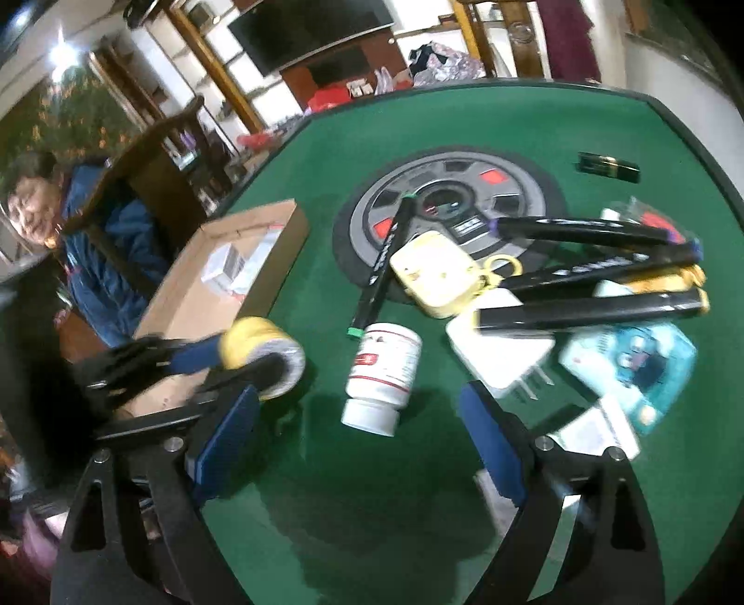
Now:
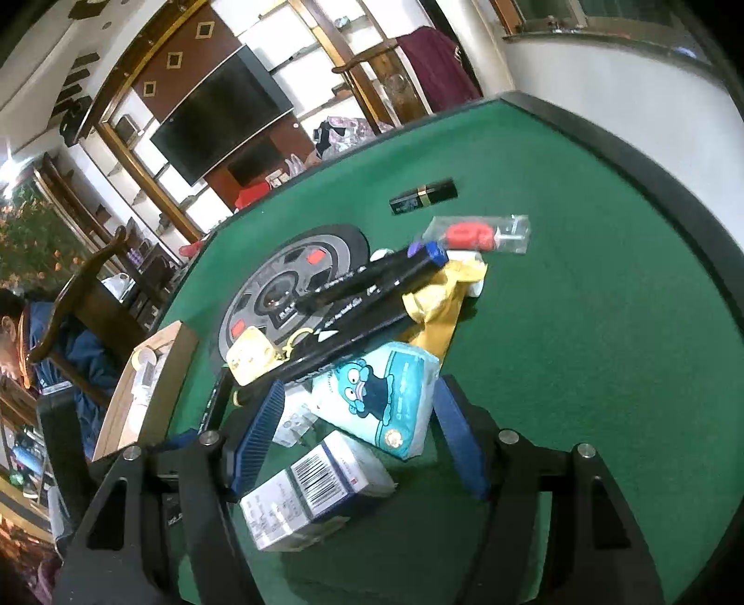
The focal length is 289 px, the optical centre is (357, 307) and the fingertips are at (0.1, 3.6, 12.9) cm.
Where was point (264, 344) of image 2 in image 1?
[464, 260]
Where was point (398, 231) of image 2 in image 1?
[587, 188]
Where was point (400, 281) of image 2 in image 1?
[671, 261]
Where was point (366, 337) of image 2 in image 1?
[664, 312]
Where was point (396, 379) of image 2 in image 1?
[675, 362]
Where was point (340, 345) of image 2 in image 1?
[631, 309]
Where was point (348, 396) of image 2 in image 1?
[619, 361]
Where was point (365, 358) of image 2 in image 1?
[651, 331]
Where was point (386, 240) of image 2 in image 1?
[578, 192]
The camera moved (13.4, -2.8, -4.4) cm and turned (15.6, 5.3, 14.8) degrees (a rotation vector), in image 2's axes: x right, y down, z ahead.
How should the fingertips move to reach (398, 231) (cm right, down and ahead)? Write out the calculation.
In image 1: (587, 188)
Lens distortion: too large to triangulate
Depth ≈ 28.6 cm
Right of the camera ≈ 4.1 cm
Down from the camera ≈ -7.8 cm
Offset = (right, down, depth) − fingertips = (4.1, -7.8, 28.6) − (0.1, 3.6, 12.9) = (4.0, -11.4, 15.7) cm
Between the fingers? no
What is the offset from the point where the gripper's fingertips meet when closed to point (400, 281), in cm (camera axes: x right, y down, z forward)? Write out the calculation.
In image 1: (671, 261)
Lens distortion: too large to triangulate
Depth ≈ 15.2 cm
Right of the camera = (x − centre x) × depth / focal length = (400 − 357) × 15.2 / 289 = 2.3 cm
Down from the camera = (y − centre y) × depth / focal length = (281 − 307) × 15.2 / 289 = -1.4 cm
Offset = (right, down, depth) − fingertips = (2.3, -1.4, 15.2) − (0.1, 3.6, 12.9) = (2.2, -5.0, 2.3) cm
Between the fingers? no
